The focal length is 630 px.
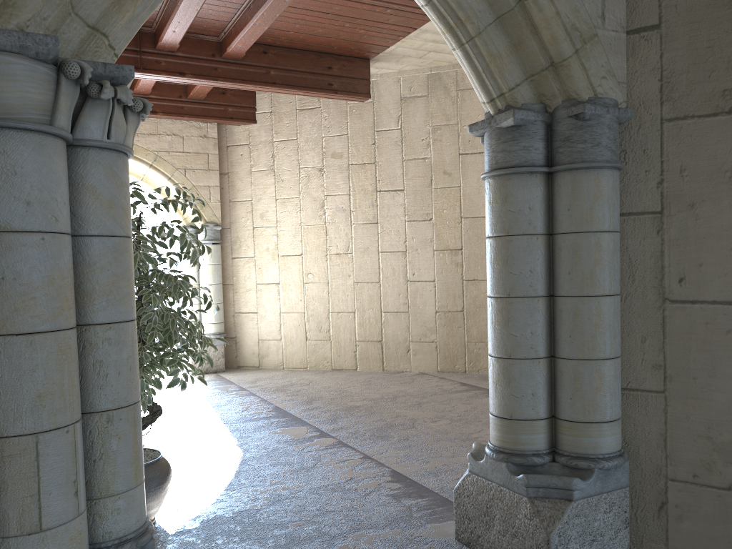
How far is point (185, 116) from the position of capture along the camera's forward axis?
713 cm

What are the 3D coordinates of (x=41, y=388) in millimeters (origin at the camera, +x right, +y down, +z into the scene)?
(-751, 196, 1467)

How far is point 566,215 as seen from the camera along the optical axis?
7.59 feet

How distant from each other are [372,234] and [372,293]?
665mm

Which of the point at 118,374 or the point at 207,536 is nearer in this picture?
the point at 118,374

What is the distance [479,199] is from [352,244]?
1508 mm

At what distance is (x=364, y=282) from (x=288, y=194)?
4.55ft

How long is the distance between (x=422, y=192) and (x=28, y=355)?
19.2 feet

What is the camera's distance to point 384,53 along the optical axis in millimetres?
6403

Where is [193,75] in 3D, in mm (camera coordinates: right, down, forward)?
(-1555, -2060, 5705)

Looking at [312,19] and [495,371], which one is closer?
[495,371]

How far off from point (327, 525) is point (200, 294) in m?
5.05

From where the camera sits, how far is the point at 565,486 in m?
2.27

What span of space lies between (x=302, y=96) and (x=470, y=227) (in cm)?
248

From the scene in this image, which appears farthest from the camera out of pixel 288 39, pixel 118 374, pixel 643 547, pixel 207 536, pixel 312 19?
pixel 288 39

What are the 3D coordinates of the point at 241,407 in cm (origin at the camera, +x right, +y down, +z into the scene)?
(-109, 91, 553)

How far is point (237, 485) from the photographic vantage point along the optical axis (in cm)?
352

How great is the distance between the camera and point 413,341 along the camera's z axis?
7.12m

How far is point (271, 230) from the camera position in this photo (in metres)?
7.54

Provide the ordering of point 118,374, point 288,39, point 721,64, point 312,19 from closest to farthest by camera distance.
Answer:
point 118,374
point 721,64
point 312,19
point 288,39

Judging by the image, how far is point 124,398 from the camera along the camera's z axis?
172cm

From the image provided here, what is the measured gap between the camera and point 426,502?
3.18 m

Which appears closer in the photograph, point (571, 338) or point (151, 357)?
point (571, 338)
